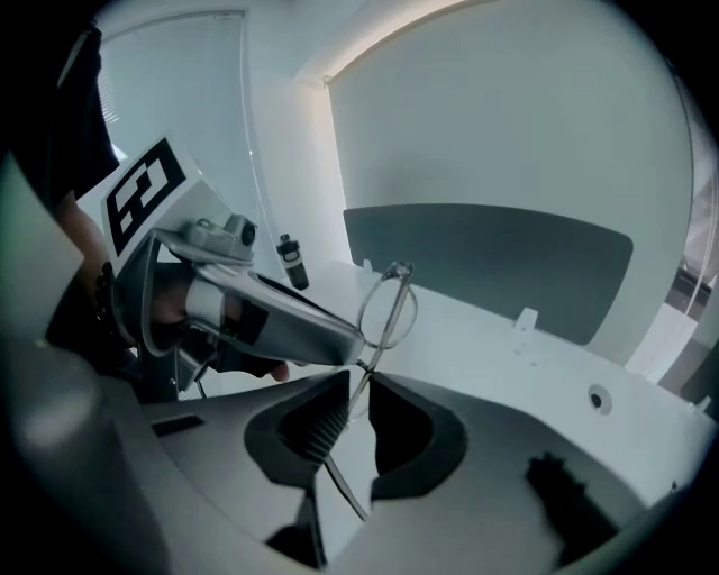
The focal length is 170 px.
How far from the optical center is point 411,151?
0.500 metres

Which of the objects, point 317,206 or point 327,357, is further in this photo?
point 317,206

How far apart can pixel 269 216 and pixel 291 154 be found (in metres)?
0.331

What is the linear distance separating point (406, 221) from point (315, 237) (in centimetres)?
57.6

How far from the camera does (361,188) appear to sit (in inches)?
30.44

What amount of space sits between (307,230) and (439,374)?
845 mm

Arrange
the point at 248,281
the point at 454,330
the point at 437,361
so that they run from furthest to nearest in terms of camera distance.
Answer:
the point at 454,330, the point at 437,361, the point at 248,281

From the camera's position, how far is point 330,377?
92 mm

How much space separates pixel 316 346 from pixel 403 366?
0.277m

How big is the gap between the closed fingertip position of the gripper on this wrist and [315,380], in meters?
0.027

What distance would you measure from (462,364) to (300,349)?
32.3cm

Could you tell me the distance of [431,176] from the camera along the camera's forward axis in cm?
49.7

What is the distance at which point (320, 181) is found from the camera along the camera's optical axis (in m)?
0.794

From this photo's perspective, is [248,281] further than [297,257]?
No

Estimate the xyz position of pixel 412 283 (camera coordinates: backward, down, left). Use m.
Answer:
(-0.533, -0.005, -0.171)

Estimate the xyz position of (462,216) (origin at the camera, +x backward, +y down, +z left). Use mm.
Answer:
(-322, -152, -224)

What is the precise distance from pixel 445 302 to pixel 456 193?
352 mm

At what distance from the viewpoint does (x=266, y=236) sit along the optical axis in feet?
2.484

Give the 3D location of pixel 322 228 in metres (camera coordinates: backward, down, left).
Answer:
(-0.885, -0.310, 0.204)

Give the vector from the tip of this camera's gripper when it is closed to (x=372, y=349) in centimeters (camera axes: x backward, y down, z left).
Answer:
(-25.1, 9.0, -3.4)

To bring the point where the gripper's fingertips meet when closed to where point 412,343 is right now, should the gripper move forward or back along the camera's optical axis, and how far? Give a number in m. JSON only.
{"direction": "forward", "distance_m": 0.245}

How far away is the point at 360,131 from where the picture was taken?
0.612m

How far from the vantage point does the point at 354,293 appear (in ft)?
1.838

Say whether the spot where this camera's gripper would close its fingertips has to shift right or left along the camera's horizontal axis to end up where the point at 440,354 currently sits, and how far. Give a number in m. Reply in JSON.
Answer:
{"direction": "right", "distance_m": 0.172}

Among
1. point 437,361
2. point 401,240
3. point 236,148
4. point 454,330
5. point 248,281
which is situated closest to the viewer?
point 248,281

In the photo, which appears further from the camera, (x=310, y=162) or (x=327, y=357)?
(x=310, y=162)

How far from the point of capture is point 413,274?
511 millimetres
